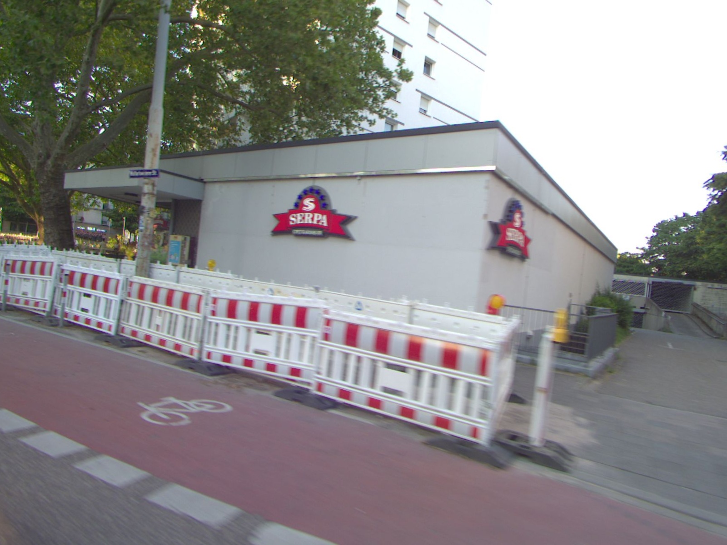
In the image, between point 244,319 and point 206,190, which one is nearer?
point 244,319

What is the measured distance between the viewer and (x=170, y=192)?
42.6 ft

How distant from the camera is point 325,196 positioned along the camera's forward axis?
35.9 ft

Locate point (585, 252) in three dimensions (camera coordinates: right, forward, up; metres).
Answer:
(9.09, 18.03, 0.80)

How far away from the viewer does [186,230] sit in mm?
14285

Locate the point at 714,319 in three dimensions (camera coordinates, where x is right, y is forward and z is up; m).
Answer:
(24.36, 30.14, -3.12)

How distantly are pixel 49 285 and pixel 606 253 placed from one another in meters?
22.9

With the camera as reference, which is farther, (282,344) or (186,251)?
(186,251)

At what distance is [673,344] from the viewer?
19.4 m

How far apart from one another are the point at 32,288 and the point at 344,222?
638 centimetres

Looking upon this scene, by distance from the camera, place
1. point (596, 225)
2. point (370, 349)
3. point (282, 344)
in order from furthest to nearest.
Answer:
point (596, 225)
point (282, 344)
point (370, 349)

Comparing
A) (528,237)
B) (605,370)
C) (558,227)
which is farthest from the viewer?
(558,227)

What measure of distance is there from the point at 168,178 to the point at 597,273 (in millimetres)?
18752

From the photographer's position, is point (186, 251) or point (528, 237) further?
point (186, 251)

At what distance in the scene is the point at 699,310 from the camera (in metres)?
33.6

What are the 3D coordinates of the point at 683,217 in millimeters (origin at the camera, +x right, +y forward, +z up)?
(45126, 61888, 7459)

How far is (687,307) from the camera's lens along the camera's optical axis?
37.1m

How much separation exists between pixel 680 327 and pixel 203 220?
110ft

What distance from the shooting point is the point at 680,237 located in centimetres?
6033

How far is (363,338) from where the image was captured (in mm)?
4957

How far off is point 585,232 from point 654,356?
5.00 metres

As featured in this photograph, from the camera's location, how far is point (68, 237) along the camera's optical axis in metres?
16.9

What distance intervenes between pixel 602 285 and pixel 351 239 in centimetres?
1804
